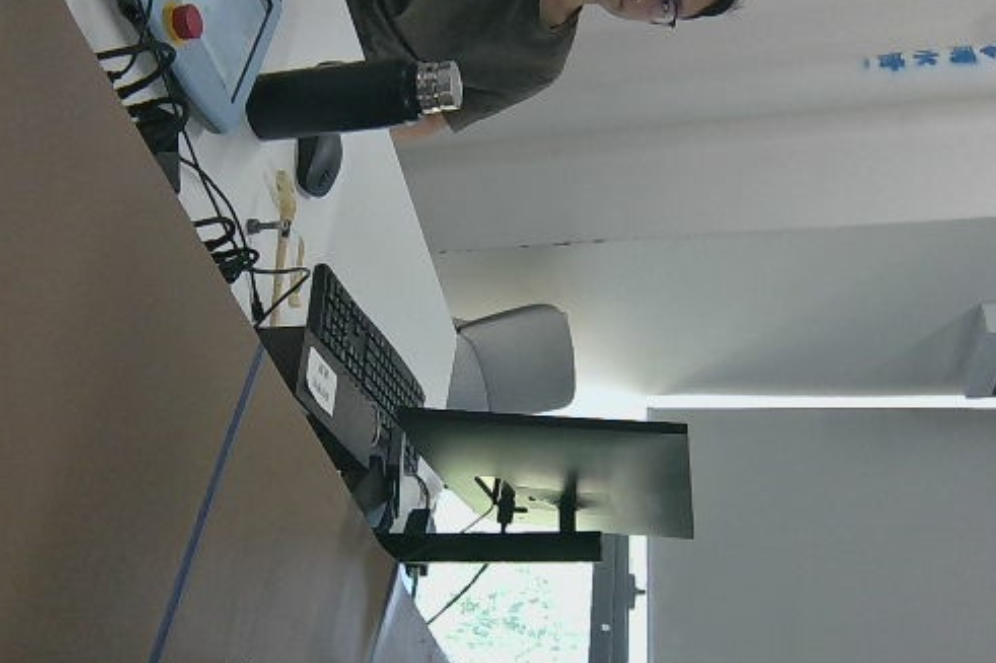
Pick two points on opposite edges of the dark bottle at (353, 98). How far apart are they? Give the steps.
Actual size: about 6.6 cm
Opposite edges: (349, 63), (357, 128)
Size in pixels = sqrt((357 - 349)^2 + (128 - 63)^2) = 65 px
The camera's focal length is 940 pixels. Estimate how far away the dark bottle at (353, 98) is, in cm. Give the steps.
Distance = focal length * actual size / size in pixels = 940 * 6.6 / 65 = 95.4 cm
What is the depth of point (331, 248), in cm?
123.6
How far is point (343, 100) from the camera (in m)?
0.99
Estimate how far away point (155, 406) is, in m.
0.65
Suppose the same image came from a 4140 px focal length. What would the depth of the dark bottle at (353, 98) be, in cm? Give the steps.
Distance = focal length * actual size / size in pixels = 4140 * 6.6 / 65 = 420.4 cm
